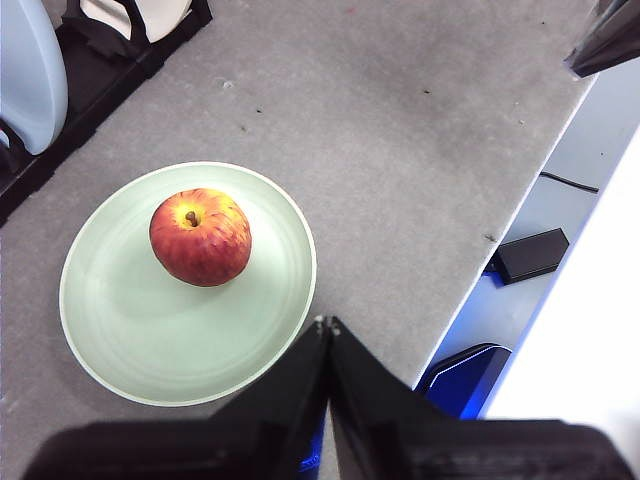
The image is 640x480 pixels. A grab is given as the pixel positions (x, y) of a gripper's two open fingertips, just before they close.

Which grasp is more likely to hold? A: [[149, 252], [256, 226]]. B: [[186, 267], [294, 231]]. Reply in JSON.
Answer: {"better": "A", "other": "finger_hits_object"}

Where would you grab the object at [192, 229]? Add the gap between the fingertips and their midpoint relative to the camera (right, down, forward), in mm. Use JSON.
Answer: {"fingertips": [[152, 276], [254, 203]], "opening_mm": 90, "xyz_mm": [-90, -2, 334]}

